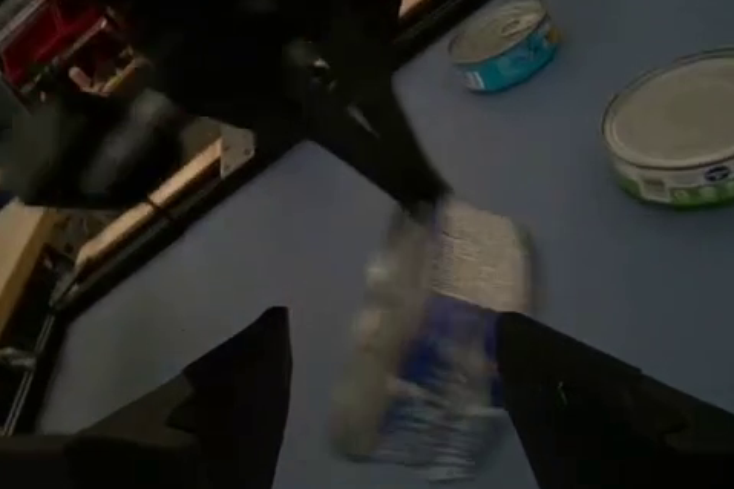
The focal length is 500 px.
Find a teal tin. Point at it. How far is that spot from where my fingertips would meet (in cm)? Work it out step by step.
Where the fingertips would meet: pixel (404, 336), depth ≈ 11.0 cm
Teal tin: pixel (503, 46), depth ≈ 38.4 cm
Ahead = object depth − fingertip depth = 38.4 − 11.0 = 27.4 cm
Right of the fingertips ≈ 10.2 cm
Down from the fingertips ≈ -17.7 cm
Distance = √(ahead² + right² + down²) = √(27.4² + 10.2² + (-17.7)²) = 34.2 cm
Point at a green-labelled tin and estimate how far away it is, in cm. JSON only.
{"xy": [704, 121], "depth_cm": 23.7}
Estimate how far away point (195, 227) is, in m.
0.584
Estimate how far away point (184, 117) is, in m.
0.168
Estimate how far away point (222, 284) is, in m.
0.467
